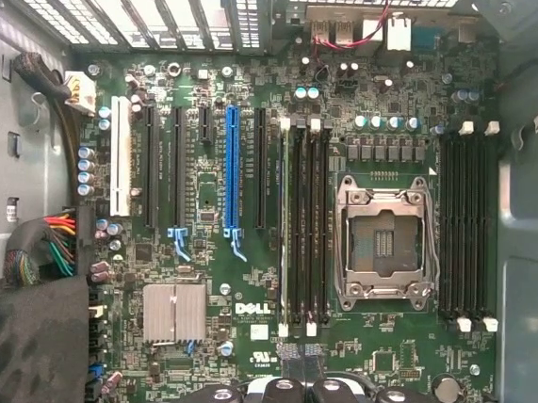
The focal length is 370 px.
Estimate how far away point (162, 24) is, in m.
0.245
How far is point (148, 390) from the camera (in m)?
0.282
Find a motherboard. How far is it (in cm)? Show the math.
Position in the image: (279, 198)
Endpoints: (97, 226), (495, 224)
Size in pixels = √((495 - 97)² + (226 - 224)²) = 398 px
True size ≈ 30.6 cm
Depth = focal length · true size / size in pixels = 370 · 30.6 / 398 = 28.4 cm
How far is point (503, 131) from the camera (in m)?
0.287
